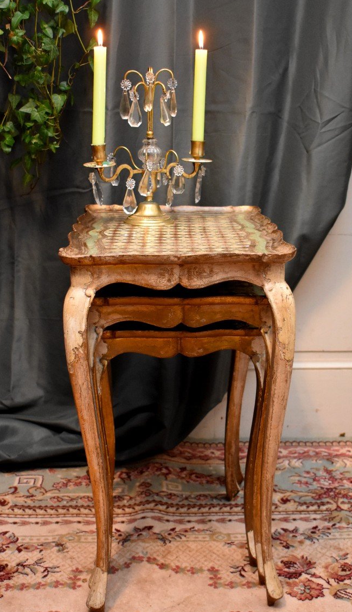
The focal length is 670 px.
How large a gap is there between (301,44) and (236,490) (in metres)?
1.16

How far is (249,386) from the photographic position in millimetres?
2024

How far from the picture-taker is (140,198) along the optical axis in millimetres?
1803

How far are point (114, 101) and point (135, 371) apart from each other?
742 mm

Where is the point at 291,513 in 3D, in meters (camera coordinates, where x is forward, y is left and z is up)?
(1.66, -0.29, -0.52)

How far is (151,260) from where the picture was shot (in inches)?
45.8

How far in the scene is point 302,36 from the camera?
172 centimetres

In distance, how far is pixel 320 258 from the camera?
6.44 feet

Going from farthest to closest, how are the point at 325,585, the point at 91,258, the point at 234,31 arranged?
1. the point at 234,31
2. the point at 325,585
3. the point at 91,258

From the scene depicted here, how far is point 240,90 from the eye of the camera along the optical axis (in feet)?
5.72

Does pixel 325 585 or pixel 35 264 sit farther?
pixel 35 264

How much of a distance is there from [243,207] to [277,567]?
83 cm

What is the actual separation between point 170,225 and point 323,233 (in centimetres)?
57

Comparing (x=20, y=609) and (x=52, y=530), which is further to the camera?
(x=52, y=530)

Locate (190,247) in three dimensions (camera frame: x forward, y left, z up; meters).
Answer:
(1.22, -0.03, 0.11)

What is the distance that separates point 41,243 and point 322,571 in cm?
109

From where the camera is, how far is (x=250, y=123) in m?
1.75

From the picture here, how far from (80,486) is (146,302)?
0.72 metres

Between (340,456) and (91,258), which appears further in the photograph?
(340,456)

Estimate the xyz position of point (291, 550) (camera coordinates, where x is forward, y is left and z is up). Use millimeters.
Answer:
(1519, -263, -557)

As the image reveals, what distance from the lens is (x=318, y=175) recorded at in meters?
1.78

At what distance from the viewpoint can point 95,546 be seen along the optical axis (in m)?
1.52

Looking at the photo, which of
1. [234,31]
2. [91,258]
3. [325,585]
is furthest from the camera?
[234,31]
